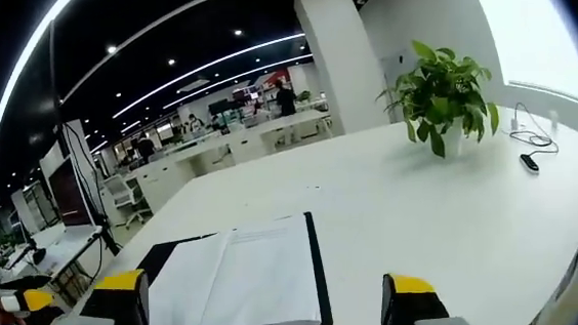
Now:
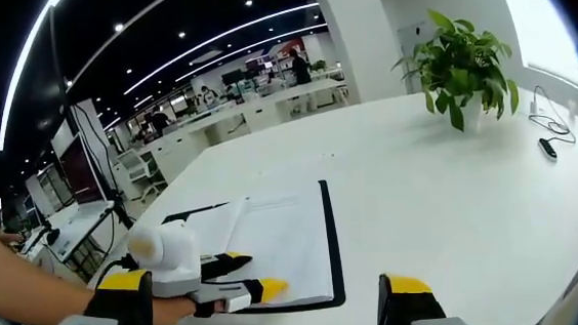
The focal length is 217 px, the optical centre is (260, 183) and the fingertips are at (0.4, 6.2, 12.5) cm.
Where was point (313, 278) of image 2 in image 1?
[301, 305]
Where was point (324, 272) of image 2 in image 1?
[311, 298]
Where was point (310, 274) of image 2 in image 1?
[297, 300]
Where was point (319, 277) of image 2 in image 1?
[306, 303]
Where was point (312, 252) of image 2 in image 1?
[298, 280]
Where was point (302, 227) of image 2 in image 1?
[289, 257]
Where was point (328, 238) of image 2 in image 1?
[314, 266]
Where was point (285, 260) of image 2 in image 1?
[273, 289]
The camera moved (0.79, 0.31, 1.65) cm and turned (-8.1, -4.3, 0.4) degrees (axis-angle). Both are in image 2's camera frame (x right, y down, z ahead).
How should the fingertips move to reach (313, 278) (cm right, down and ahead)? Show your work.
Same point in image 1: (301, 305)
Lens distortion: too large to triangulate
Depth by eye ≈ 26.6 cm
Right of the camera ≈ 7.1 cm
Down from the camera ≈ 12.8 cm
Offset = (right, down, depth) − fingertips = (7.1, 12.8, 26.6) − (0.4, 6.2, 12.5) = (6.7, 6.6, 14.1) cm
Between the fingers? no
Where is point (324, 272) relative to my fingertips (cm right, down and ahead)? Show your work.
Same point in image 1: (311, 298)
Lens distortion: too large to triangulate
Depth by eye ≈ 26.9 cm
Right of the camera ≈ 8.6 cm
Down from the camera ≈ 12.0 cm
Offset = (right, down, depth) − fingertips = (8.6, 12.0, 26.9) − (0.4, 6.2, 12.5) = (8.2, 5.8, 14.4) cm
Between the fingers? no
